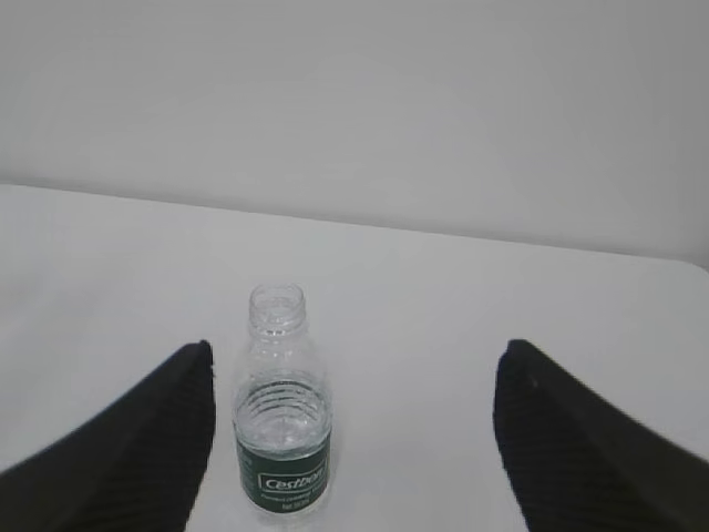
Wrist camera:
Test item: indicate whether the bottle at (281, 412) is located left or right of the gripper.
Left.

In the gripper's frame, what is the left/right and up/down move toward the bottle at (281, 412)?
0.036 m left; 0.134 m down.

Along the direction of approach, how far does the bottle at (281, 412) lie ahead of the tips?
About 0.136 m.

